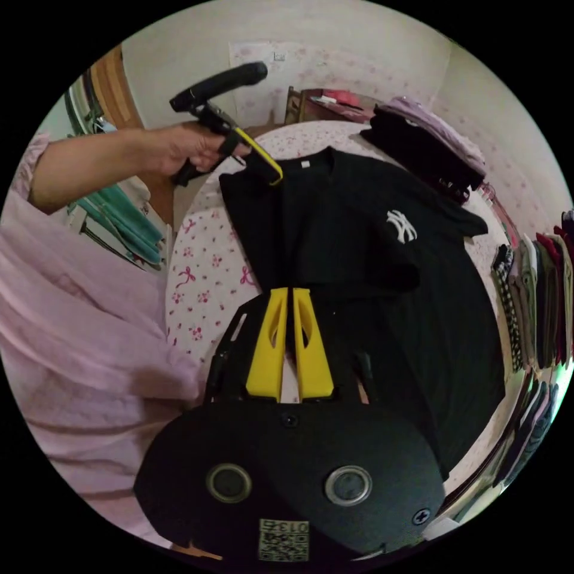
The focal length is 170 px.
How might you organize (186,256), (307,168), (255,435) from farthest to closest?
(307,168) → (186,256) → (255,435)

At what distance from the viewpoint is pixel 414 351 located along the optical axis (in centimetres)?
21.1

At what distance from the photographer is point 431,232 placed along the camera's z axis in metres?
0.292

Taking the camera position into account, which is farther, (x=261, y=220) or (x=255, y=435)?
(x=261, y=220)

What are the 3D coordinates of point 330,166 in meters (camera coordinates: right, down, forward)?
(0.103, -0.301, 0.331)

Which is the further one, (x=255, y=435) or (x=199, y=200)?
(x=199, y=200)

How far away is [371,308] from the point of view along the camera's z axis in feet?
0.759

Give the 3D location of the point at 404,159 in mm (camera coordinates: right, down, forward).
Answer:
(392, -442, 375)

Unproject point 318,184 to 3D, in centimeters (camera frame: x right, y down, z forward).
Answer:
(6.5, -22.5, 30.9)

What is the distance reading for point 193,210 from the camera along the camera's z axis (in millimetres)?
289

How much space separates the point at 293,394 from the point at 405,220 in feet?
1.280

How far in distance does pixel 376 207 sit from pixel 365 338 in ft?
0.880

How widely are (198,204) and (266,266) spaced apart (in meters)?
0.220

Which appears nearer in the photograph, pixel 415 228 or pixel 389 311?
pixel 389 311

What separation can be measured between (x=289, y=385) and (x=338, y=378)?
6.52 inches

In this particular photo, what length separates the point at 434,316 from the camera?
9.11 inches

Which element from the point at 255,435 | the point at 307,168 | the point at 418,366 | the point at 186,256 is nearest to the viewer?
the point at 255,435

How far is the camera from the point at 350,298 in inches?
9.06

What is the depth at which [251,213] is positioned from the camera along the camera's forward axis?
27.3 centimetres

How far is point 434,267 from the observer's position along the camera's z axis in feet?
0.865

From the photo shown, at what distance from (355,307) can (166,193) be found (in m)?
2.078

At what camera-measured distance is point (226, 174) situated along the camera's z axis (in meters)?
0.301

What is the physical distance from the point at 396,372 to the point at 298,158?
19.33 inches
